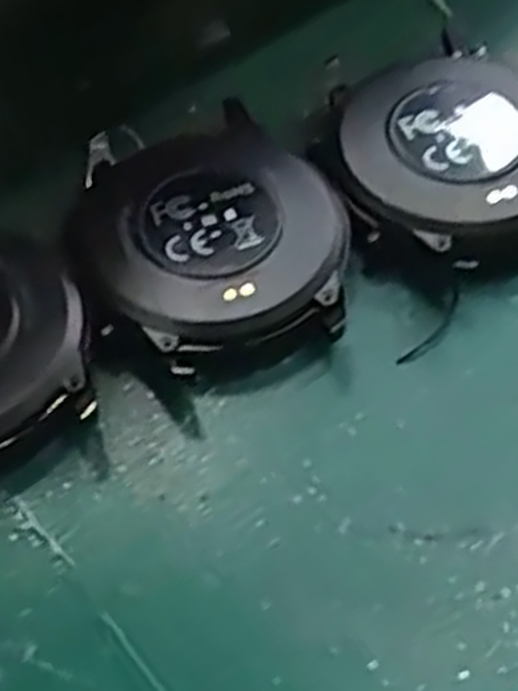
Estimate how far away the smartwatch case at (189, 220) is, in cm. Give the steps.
Edges: (63, 237), (350, 237)
Physical size ≈ 4.8 cm
Apparent size = 350 - 63 = 287 px
Focal length ≈ 1030 px
Distance from the camera = focal length × physical size / apparent size = 1030 × 4.8 / 287 = 17.2 cm
